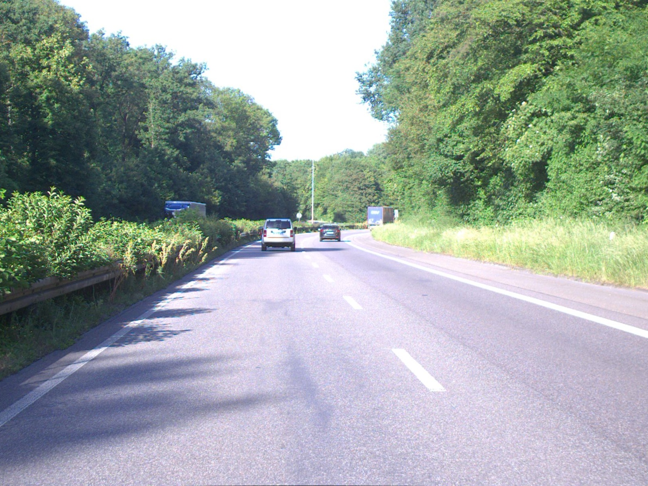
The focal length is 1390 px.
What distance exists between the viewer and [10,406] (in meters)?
11.3

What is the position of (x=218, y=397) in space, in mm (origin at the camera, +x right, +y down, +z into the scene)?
(-926, 1346, 12178)

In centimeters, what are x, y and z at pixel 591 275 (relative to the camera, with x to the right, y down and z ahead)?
(718, 85, 3734)

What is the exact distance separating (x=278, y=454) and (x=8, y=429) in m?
2.24

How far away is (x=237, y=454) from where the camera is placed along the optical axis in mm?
9198

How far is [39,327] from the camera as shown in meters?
16.5

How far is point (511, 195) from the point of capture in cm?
7061

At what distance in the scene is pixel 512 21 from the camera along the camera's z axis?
6101cm

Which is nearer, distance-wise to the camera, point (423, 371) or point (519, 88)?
point (423, 371)

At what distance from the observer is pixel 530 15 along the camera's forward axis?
5967 cm

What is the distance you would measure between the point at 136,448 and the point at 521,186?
6044 centimetres

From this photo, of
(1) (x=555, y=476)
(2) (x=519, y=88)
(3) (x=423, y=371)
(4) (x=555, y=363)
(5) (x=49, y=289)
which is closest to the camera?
(1) (x=555, y=476)

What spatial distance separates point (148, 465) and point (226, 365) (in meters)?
6.00

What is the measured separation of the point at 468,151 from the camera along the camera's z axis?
75650 mm

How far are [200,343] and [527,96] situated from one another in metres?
49.6

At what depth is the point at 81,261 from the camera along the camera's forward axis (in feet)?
63.9

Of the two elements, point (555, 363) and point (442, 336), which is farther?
point (442, 336)

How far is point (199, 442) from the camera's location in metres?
9.53

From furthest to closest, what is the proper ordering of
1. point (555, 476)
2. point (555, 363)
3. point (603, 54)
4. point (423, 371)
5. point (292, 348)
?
point (603, 54), point (292, 348), point (555, 363), point (423, 371), point (555, 476)

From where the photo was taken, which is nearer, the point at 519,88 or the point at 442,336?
the point at 442,336

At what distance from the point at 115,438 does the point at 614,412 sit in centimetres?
406

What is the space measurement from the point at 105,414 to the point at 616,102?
123 feet

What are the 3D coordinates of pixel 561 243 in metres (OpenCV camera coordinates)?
(7.26, 0.01, 42.58)
